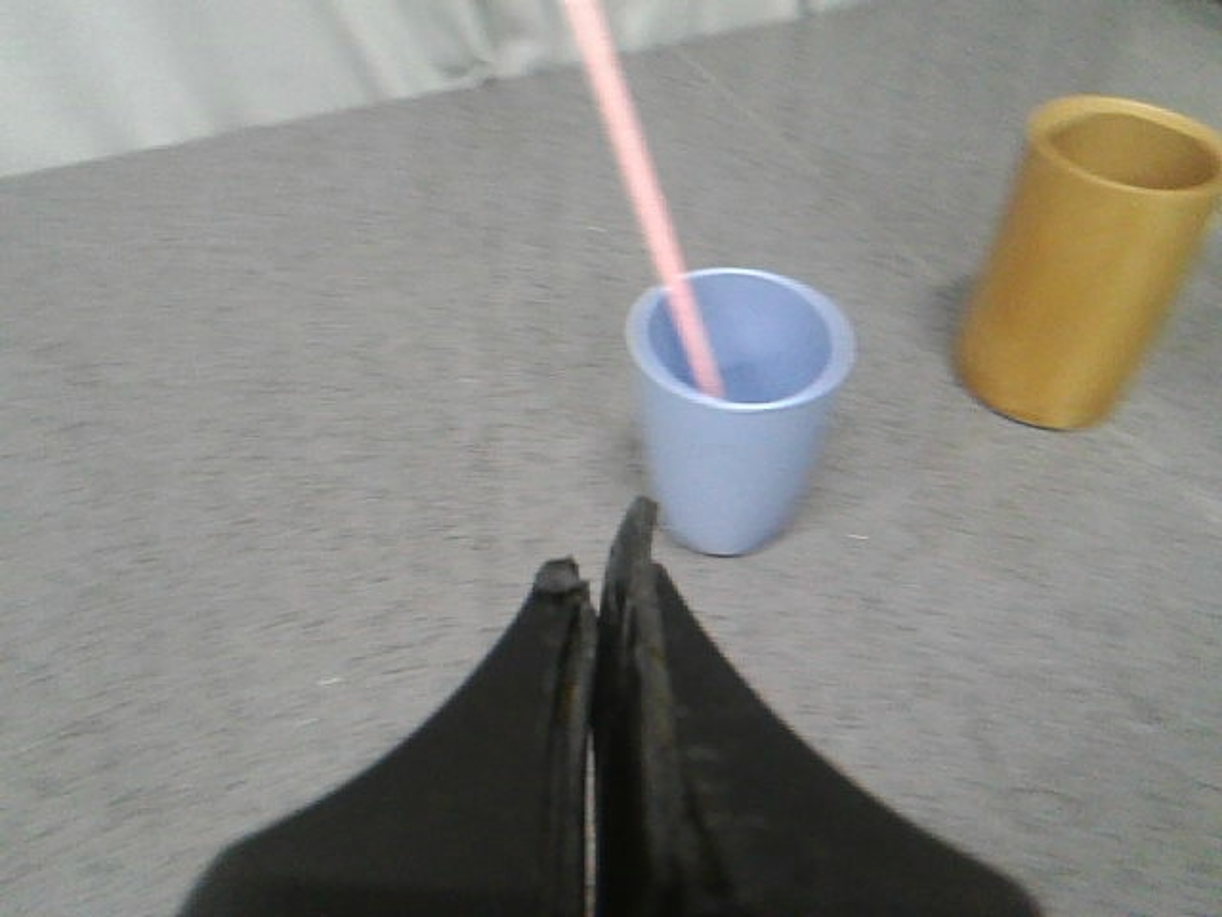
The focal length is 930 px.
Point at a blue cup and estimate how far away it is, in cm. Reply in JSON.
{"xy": [728, 459], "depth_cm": 33.9}
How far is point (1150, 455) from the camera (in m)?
0.443
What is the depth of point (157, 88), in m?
0.609
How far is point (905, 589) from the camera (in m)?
0.392
